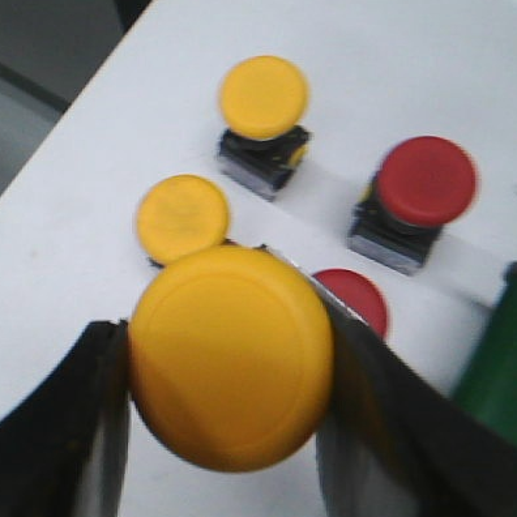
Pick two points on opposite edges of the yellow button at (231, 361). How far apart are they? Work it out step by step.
Actual span ≈ 3.9 cm
Edge pixels: (226, 246), (237, 473)
Span in pixels = sqrt((237 - 226)^2 + (473 - 246)^2) = 227 px
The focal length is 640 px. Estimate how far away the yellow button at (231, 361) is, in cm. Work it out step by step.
Distance = focal length * actual span / span in pixels = 640 * 3.9 / 227 = 11.0 cm
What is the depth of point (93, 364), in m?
0.096
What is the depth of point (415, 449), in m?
0.069
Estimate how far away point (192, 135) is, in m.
0.347
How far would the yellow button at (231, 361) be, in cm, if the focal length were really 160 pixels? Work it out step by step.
Distance = focal length * actual span / span in pixels = 160 * 3.9 / 227 = 2.7 cm
